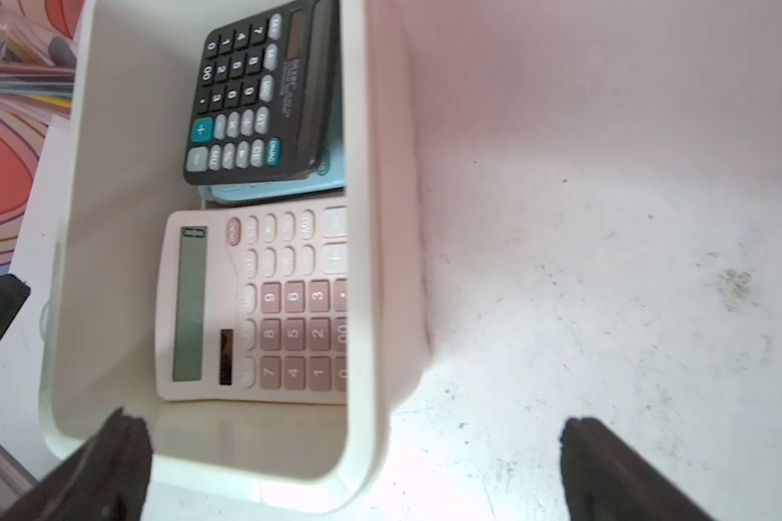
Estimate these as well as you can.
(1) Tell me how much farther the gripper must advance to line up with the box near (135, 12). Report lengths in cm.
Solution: 28.4 centimeters
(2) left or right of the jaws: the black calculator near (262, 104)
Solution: Left
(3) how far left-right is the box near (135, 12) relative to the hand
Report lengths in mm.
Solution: 174 millimeters left
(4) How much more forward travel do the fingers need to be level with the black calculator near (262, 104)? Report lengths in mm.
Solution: 229 millimeters
